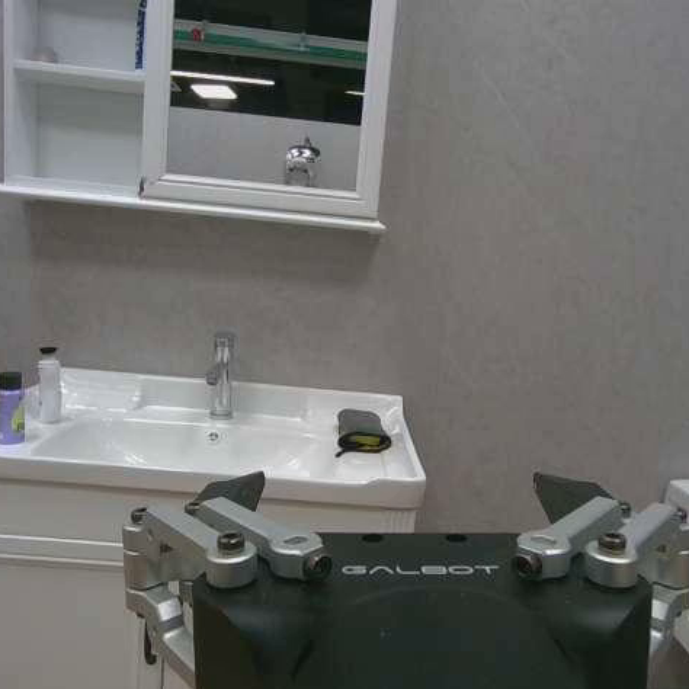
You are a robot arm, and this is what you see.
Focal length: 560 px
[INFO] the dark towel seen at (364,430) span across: 3.6 inches
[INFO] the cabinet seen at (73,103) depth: 45.1 inches
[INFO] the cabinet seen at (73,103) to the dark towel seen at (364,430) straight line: 35.2 inches
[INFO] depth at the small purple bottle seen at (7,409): 36.5 inches
